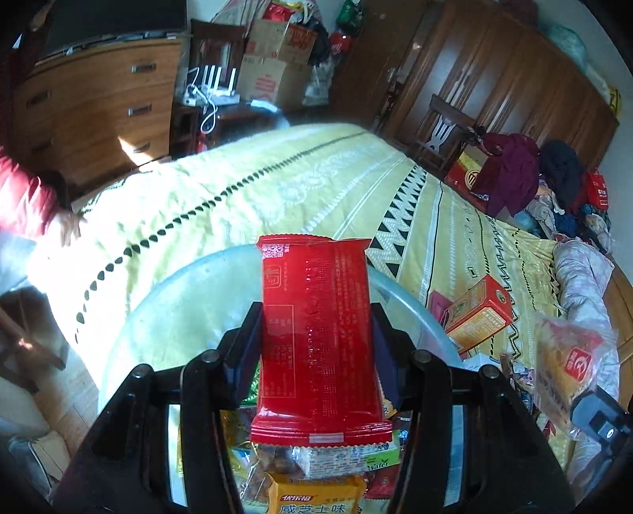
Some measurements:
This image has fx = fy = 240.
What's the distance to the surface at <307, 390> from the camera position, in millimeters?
94
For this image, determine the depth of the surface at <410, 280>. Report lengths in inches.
19.0
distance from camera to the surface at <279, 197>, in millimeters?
499
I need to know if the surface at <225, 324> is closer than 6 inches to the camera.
No.
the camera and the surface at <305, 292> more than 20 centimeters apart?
No.
